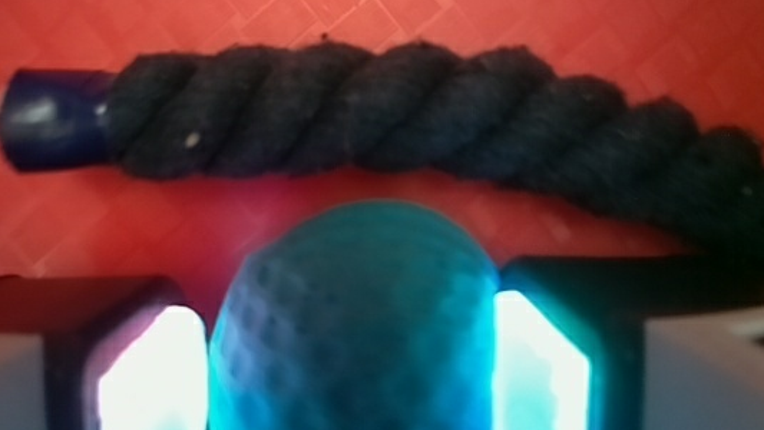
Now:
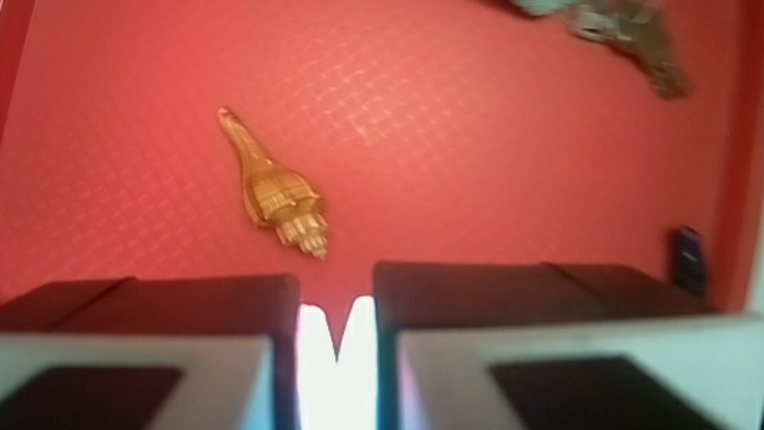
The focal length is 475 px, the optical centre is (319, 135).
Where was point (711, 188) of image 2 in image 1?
out of view
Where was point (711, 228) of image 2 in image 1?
out of view
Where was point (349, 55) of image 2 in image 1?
out of view
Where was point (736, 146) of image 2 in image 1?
out of view
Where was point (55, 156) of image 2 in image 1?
out of view
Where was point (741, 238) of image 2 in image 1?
out of view
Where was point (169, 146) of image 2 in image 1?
out of view
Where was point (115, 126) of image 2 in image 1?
out of view
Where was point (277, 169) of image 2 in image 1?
out of view
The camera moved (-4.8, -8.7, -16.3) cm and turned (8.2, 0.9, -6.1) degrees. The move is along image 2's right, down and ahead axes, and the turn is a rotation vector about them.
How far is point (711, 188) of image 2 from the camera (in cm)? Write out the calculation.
In image 1: out of view, so can't triangulate
Depth by eye ≈ 23.6 cm
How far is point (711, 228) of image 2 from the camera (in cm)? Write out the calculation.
In image 1: out of view, so can't triangulate
Depth by eye ≈ 23.4 cm
